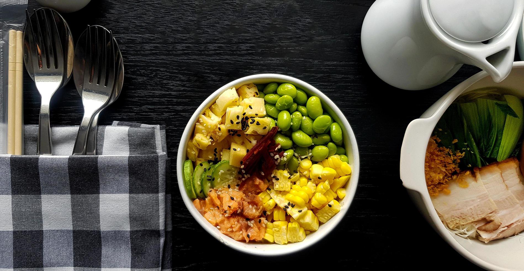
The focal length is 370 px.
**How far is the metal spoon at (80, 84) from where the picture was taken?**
33.7 centimetres

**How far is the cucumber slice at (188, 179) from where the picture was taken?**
30.5 centimetres

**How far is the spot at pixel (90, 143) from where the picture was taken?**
33.7 centimetres

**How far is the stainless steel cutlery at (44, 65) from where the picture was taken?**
33.2 centimetres

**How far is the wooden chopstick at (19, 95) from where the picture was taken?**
32.2 centimetres

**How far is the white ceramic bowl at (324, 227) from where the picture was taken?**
31.0 centimetres

